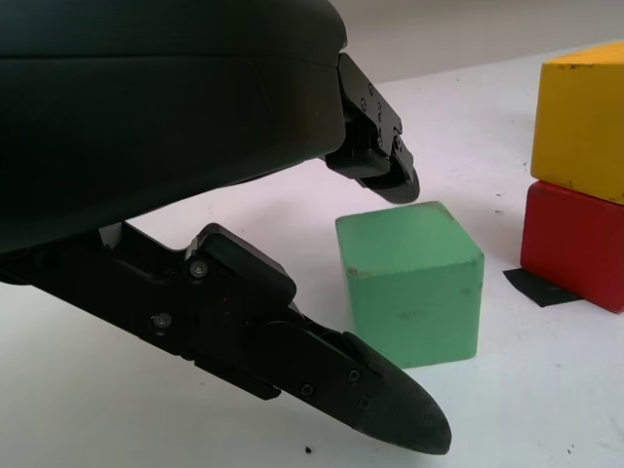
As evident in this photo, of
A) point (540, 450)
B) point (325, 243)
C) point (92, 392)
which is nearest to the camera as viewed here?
point (540, 450)

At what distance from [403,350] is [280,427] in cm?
6.0

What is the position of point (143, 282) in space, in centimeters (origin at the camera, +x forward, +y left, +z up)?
(7.7, 3.4, -1.0)

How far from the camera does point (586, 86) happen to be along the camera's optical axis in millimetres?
148

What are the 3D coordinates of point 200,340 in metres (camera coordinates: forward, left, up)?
(0.084, 0.025, -0.024)

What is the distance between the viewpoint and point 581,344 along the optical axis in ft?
0.550

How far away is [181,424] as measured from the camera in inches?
6.53

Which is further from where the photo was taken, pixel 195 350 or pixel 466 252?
pixel 466 252

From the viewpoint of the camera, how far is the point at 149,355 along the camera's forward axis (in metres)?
0.204

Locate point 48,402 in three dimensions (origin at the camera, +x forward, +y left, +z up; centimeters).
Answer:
(18.8, 13.0, -8.5)

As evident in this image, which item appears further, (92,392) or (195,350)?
(92,392)

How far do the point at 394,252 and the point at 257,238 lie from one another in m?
0.161

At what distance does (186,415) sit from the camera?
16.9cm

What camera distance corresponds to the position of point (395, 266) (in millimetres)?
144

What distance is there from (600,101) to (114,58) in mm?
170

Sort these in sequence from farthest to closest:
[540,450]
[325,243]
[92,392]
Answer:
[325,243], [92,392], [540,450]

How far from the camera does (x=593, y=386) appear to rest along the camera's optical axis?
5.98 inches

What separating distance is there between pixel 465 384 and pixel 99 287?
147 millimetres

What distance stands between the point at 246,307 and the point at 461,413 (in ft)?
0.368

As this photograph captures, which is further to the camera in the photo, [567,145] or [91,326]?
[91,326]

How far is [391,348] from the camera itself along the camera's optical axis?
161 mm

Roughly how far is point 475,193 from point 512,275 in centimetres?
9.8

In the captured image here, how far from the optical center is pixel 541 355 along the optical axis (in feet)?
0.546
